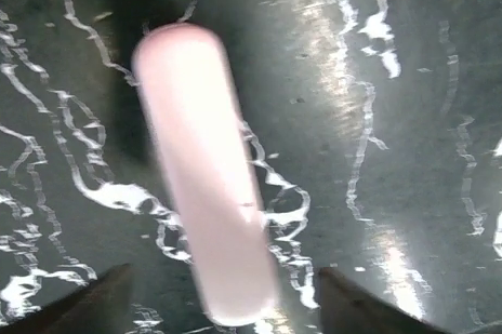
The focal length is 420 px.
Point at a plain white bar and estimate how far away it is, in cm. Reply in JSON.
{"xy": [181, 69], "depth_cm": 12.8}
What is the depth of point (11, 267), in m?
0.210
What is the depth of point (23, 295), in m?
0.221
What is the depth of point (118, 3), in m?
0.151
